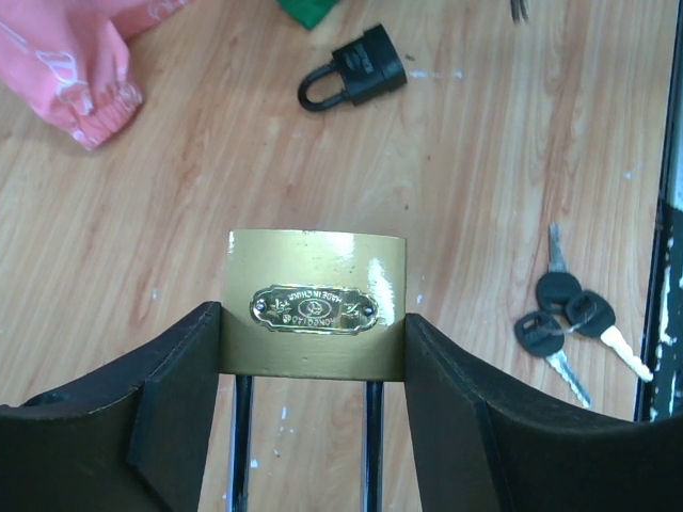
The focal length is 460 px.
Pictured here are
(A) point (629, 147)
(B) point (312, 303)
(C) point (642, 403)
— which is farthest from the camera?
(A) point (629, 147)

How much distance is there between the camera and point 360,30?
0.419 metres

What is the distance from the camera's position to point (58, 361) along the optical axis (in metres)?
0.382

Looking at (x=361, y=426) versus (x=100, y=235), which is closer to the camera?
(x=361, y=426)

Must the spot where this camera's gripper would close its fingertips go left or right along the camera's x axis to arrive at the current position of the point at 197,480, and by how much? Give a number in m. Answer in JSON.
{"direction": "left", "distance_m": 0.026}

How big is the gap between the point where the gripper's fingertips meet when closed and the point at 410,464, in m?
0.195

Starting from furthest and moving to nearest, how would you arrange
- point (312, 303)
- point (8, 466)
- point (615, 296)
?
point (615, 296), point (312, 303), point (8, 466)

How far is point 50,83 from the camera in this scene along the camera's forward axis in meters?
0.379

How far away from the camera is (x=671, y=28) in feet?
1.153

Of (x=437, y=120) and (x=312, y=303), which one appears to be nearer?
(x=312, y=303)

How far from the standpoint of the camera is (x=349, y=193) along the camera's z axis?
0.369 metres

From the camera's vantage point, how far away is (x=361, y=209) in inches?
14.24

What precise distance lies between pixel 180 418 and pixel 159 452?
0.013m

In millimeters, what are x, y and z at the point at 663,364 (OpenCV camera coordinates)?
(192, 65, 284)

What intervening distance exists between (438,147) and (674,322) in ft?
0.637

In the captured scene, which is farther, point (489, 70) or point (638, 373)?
point (489, 70)

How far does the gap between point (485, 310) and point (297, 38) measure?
302mm

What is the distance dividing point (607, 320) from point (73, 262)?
43.0 cm

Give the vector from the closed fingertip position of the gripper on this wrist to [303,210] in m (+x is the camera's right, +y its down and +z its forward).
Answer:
(-0.022, -0.057, 0.224)

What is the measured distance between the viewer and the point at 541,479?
0.185ft

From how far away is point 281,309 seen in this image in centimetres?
13.6

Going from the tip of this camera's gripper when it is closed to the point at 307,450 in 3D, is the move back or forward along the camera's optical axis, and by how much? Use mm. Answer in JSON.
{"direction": "forward", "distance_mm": 164}

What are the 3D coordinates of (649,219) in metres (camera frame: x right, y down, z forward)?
(0.202, -0.024, 0.312)

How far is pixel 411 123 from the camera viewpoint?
1.233 ft

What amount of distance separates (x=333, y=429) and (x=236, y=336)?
205 millimetres

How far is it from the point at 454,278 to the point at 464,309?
0.075 ft

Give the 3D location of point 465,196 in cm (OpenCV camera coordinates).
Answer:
(9.1, -4.4, 34.6)
